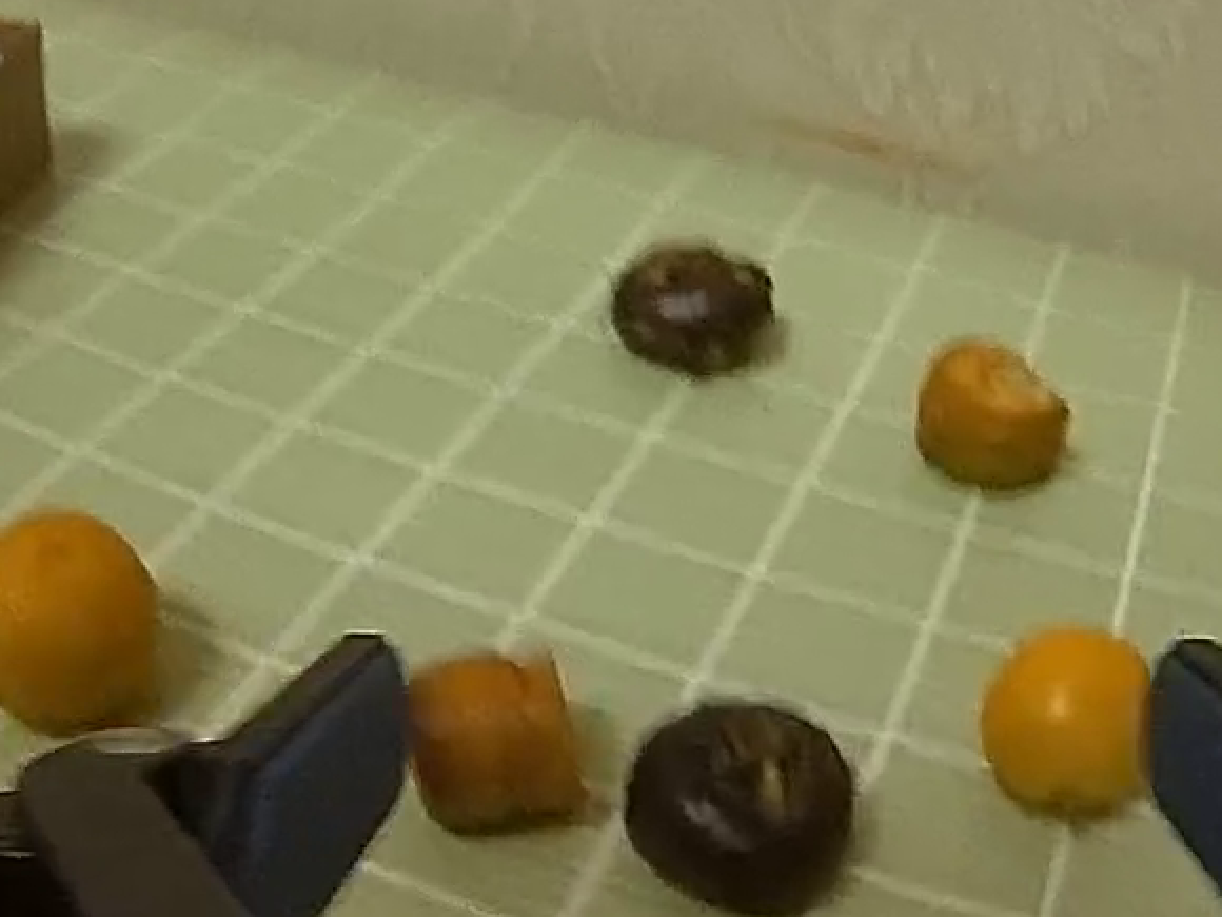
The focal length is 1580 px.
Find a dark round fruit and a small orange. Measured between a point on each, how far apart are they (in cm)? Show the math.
Dark round fruit: pixel (738, 795), depth ≈ 25.0 cm
Small orange: pixel (47, 603), depth ≈ 25.1 cm
Offset across the image ≈ 12.5 cm
Depth offset = 25.1 - 25.0 = 0.1 cm
Straight-line distance = sqrt(offset across the image^2 + depth offset^2) = sqrt(12.5^2 + 0.1^2) = 12.5 cm
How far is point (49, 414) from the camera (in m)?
0.343
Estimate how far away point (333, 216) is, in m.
0.436
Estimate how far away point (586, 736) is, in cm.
28.5
